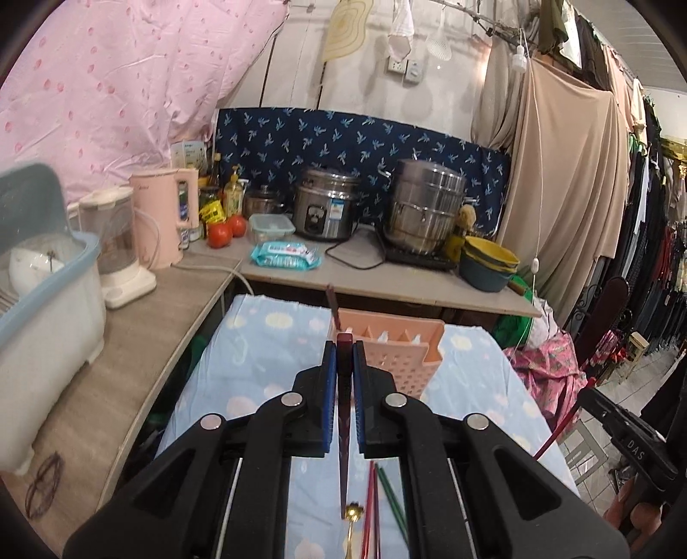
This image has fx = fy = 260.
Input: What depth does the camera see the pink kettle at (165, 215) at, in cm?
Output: 51.2
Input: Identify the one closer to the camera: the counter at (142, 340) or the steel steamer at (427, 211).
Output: counter
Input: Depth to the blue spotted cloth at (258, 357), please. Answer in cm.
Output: 43.7
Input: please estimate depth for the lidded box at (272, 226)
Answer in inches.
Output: 33.1
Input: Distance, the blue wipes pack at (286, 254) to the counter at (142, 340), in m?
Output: 0.458
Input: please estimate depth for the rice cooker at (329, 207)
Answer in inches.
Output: 35.4
